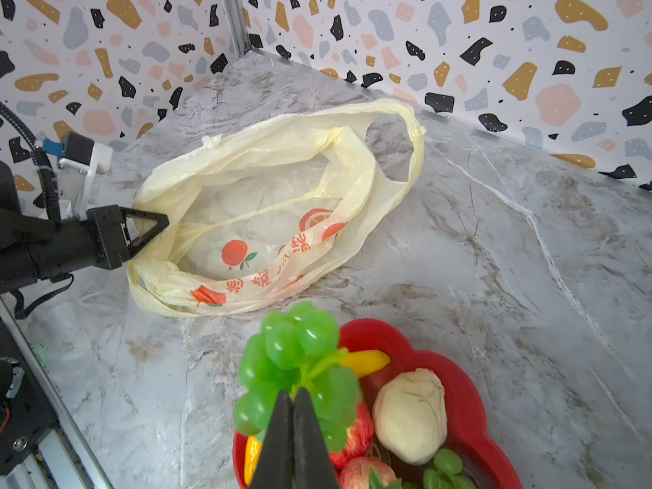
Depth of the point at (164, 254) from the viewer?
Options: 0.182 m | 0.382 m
0.382 m
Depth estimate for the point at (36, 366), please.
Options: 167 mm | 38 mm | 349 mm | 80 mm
349 mm
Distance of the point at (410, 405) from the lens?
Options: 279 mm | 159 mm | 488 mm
279 mm
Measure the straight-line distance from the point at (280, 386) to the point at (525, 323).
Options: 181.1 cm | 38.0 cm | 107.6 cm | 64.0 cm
38.0 cm
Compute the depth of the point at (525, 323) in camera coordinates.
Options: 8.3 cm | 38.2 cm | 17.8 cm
38.2 cm
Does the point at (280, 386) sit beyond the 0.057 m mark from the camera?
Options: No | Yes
Yes
